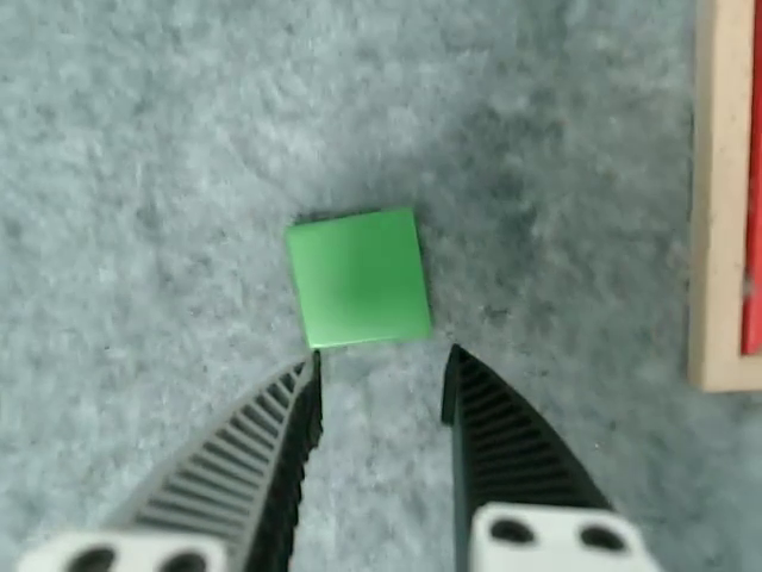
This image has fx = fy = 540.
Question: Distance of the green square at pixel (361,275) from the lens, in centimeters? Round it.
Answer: About 14 centimeters.

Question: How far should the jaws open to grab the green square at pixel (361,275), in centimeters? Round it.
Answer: 4 centimeters or so.

